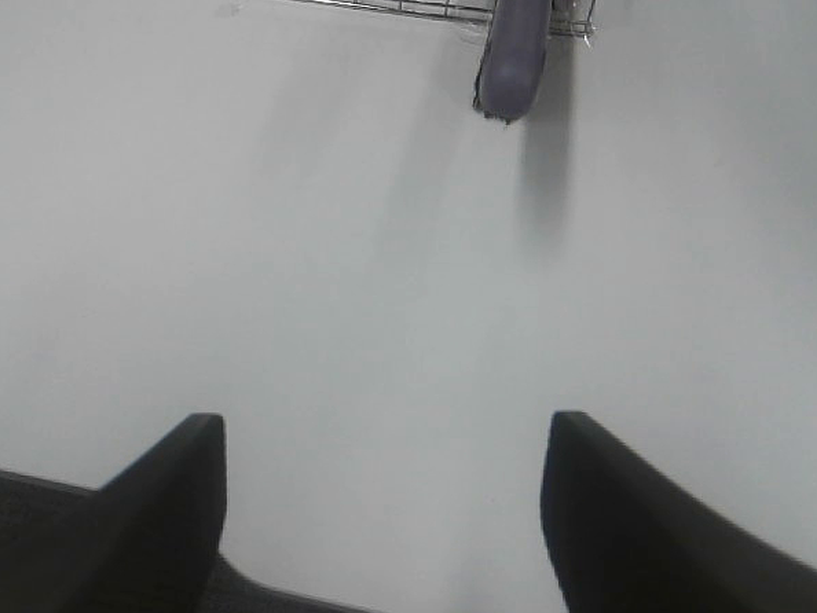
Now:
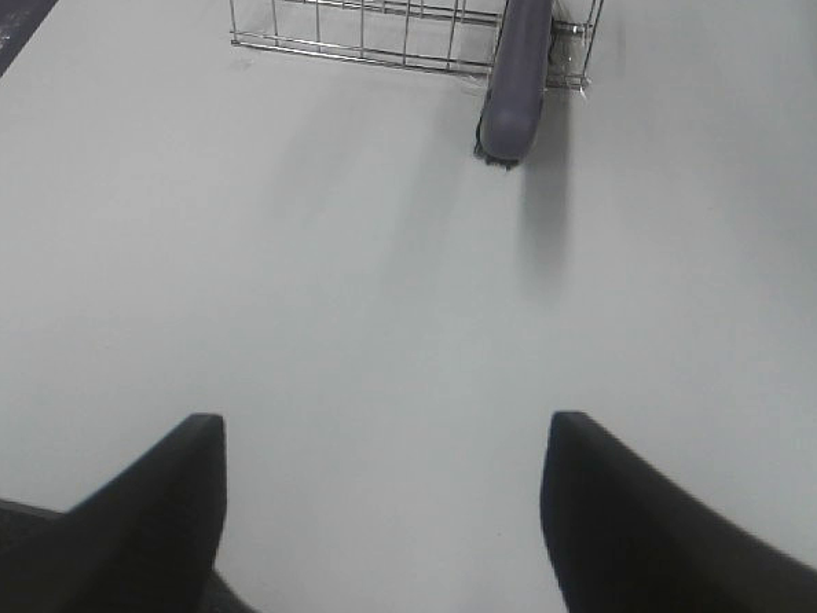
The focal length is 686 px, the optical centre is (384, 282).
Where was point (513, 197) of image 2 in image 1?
[513, 153]
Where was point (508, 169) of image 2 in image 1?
[507, 123]
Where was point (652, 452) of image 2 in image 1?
[650, 418]
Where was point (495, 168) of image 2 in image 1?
[495, 122]
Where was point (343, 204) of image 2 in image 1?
[336, 160]
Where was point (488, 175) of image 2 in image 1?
[487, 130]
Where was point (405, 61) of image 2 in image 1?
[401, 6]
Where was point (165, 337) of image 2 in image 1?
[153, 301]
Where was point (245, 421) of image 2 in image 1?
[236, 387]
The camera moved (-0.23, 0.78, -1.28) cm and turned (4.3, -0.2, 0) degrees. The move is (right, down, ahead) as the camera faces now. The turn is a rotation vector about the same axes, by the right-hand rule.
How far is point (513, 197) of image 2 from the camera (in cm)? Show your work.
Match in image 1: (513, 153)
Lens distortion: small
Without the rotation = (513, 153) rotated by (-4.3, 0.2, 0) degrees = (514, 206)
Shift in y = 206 - 197 = 9 px, too small to triangulate
Estimated depth ~ 48.6 cm
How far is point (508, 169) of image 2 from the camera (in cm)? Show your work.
Match in image 1: (507, 123)
Lens distortion: small
Without the rotation = (507, 123) rotated by (-4.3, 0.2, 0) degrees = (508, 176)
Shift in y = 176 - 169 = 7 px, too small to triangulate
Estimated depth ~ 50.2 cm
